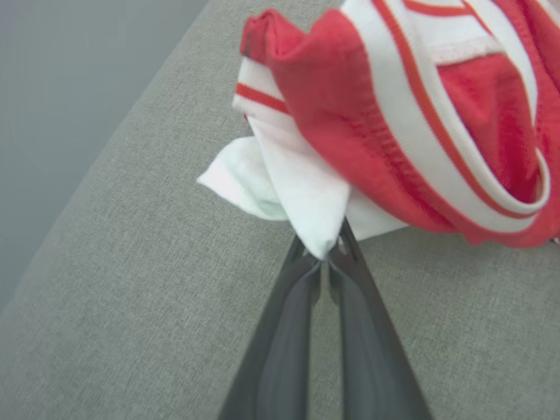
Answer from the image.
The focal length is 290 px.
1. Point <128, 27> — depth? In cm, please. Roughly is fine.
43 centimeters
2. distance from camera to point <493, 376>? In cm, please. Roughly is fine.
14 centimeters
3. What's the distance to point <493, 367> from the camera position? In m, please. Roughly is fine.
0.14 meters
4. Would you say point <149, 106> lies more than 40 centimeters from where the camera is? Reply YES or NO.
NO
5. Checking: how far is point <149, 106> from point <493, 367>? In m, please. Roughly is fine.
0.32 meters
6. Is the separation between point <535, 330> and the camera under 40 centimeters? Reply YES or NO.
YES
